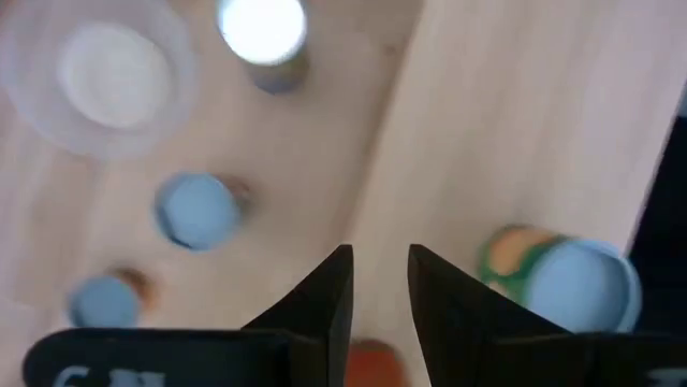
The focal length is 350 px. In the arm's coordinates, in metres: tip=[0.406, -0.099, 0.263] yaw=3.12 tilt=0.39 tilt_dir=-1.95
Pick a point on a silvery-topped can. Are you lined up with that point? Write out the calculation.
Silvery-topped can: at (263, 25)
Spot straight below the gripper: (321, 219)
Gap right in the picture ≈ -0.052 m
Gap up in the picture ≈ 0.153 m
Picture right, in the arm's axes = (cos(yaw), sin(yaw)) = (cos(3.12), sin(3.12)) = (-1.000, 0.022)
Picture up, in the arm's axes = (-sin(yaw), cos(yaw)) = (-0.022, -1.000)
Move = gap right × picture right + gap up × picture up = -0.052 × (-1.000, 0.022) + 0.153 × (-0.022, -1.000) = (0.049, -0.154) m
New position = tip + move = (0.406, -0.099) + (0.049, -0.154) = (0.455, -0.253) m
Distance to move = √(0.049² + (-0.154)²) = 0.162 m
Lined up (within 0.02 m)? 0.162 ≥ 0.02, so no
